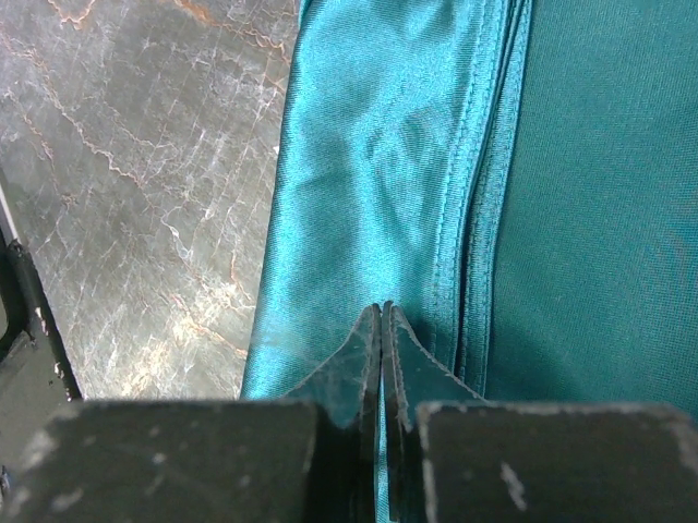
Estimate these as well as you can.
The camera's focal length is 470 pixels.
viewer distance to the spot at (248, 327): 188 millimeters
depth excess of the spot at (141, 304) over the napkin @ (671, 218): 111 millimeters
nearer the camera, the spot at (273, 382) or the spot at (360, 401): the spot at (360, 401)
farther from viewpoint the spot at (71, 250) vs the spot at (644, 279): the spot at (71, 250)
